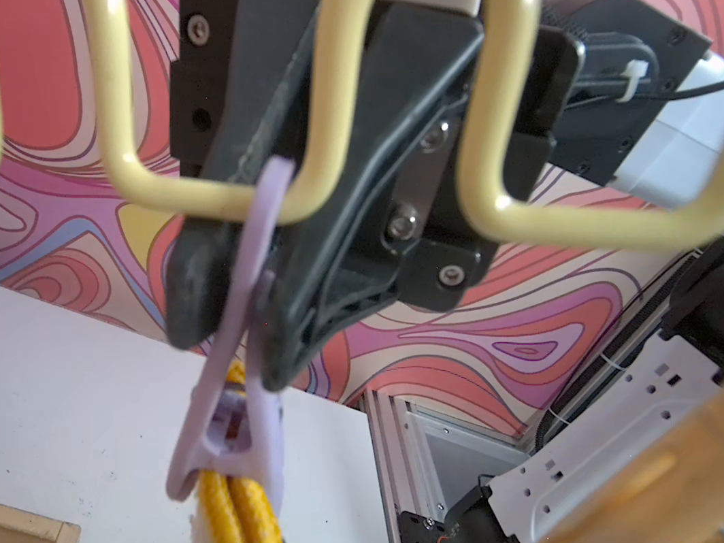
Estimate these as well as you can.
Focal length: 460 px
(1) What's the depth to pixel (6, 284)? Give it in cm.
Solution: 58.5 centimetres from the camera.
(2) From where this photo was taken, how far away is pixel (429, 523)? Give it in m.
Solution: About 0.570 metres from the camera.
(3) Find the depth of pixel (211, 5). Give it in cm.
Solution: Roughly 11.8 centimetres from the viewpoint.
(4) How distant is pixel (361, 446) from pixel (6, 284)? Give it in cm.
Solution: They're about 57.3 centimetres apart.
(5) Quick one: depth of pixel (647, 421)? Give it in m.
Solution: Close to 0.381 metres.
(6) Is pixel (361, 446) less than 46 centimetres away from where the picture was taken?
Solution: No.
